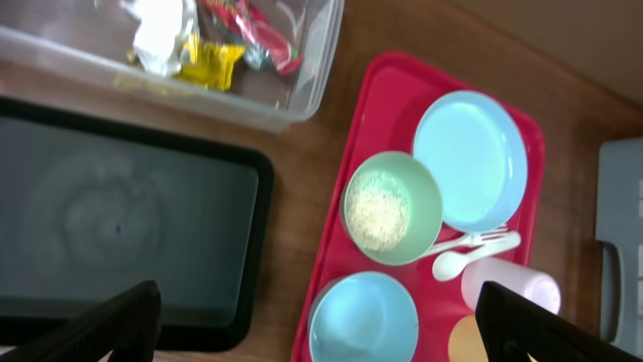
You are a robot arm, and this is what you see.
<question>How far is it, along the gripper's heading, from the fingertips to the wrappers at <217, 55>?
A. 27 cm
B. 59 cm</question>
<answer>A</answer>
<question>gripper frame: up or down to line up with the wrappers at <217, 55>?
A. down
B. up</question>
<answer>B</answer>
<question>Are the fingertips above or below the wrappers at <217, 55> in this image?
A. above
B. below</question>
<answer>B</answer>
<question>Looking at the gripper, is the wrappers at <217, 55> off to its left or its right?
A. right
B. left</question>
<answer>B</answer>
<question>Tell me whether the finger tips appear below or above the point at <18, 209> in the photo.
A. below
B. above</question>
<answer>A</answer>
